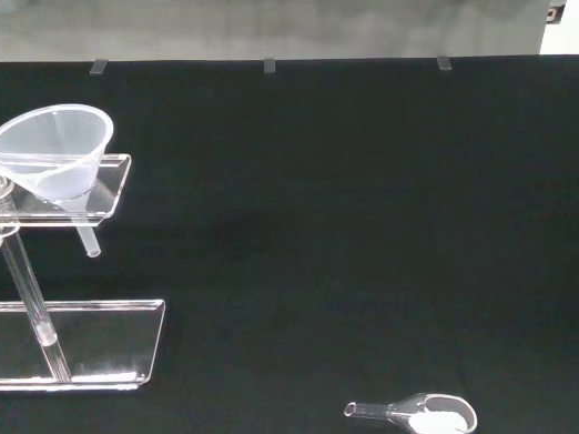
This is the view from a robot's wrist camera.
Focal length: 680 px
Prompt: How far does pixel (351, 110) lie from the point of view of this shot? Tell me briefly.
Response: Roughly 36.9 inches from the viewpoint.

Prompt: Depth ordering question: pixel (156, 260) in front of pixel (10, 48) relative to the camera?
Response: Yep.

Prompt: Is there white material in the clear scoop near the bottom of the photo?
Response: Yes, there is.

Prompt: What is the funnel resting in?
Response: The funnel is resting in the upper shelf of a clear stand.

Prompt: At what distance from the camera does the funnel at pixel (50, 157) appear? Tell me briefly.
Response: 20.7 inches.

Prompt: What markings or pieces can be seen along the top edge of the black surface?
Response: Three small grey strips that look like tape are spaced along the top edge.

